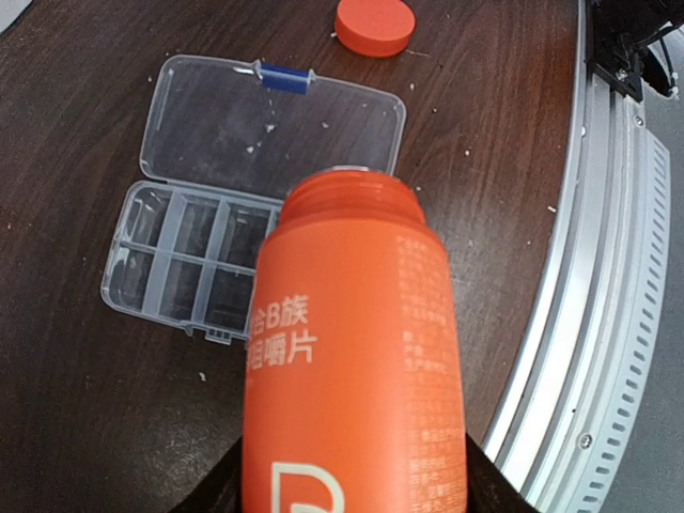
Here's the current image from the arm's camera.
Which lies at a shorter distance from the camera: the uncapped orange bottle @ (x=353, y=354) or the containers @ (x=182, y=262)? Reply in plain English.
Between the uncapped orange bottle @ (x=353, y=354) and the containers @ (x=182, y=262), the lens is nearest to the uncapped orange bottle.
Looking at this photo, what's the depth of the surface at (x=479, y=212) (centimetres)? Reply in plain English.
Along the camera's viewing axis, the surface at (x=479, y=212) is 19.9 centimetres out.
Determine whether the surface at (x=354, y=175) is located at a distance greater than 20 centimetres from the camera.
No
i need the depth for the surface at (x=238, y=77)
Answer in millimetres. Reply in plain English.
The distance from the camera to the surface at (x=238, y=77) is 190 millimetres.
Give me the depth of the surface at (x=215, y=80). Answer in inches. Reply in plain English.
Relative to the camera, the surface at (x=215, y=80) sits at a depth of 7.4 inches.
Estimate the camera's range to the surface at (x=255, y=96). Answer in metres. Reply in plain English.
The camera is separated from the surface at (x=255, y=96) by 0.190 metres.
